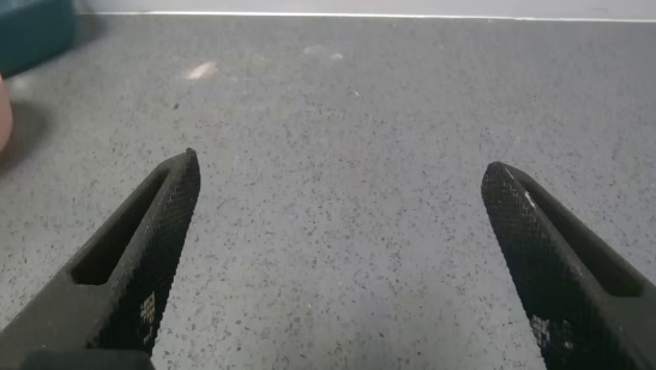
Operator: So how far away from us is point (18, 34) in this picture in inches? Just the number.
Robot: 17.7
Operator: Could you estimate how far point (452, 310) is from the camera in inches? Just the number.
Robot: 10.8
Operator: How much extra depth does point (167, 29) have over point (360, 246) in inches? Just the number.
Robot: 10.9
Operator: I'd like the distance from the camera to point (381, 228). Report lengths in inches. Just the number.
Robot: 12.8
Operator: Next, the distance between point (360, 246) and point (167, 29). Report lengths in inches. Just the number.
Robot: 19.0
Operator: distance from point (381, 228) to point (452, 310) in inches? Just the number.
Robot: 3.3
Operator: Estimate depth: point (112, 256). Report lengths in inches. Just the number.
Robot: 3.2
